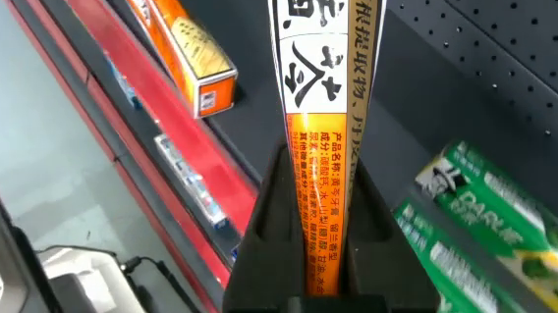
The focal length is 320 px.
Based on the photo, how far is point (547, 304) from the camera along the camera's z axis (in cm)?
25.4

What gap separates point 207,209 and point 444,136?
0.461 m

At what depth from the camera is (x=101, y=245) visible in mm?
1064

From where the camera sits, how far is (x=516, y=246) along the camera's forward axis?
25.0cm

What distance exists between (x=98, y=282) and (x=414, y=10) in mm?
952

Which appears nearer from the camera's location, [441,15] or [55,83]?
[441,15]

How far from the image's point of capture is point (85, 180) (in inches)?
45.15

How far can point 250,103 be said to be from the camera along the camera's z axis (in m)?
0.298

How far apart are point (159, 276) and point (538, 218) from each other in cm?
104.9

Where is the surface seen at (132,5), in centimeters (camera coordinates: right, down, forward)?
(-14.1, -14.6, 31.4)

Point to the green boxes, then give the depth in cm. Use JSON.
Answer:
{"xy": [488, 234], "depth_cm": 26.2}

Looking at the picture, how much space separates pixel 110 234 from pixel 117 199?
0.399ft

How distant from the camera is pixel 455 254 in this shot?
21.5cm

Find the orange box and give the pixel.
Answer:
(320, 66)

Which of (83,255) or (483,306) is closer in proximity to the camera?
(483,306)

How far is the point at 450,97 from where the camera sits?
1.155 feet

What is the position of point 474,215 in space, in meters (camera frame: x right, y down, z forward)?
(0.163, 0.049, 0.261)

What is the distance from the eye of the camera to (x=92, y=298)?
852 mm

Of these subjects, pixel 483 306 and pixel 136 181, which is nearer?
pixel 483 306
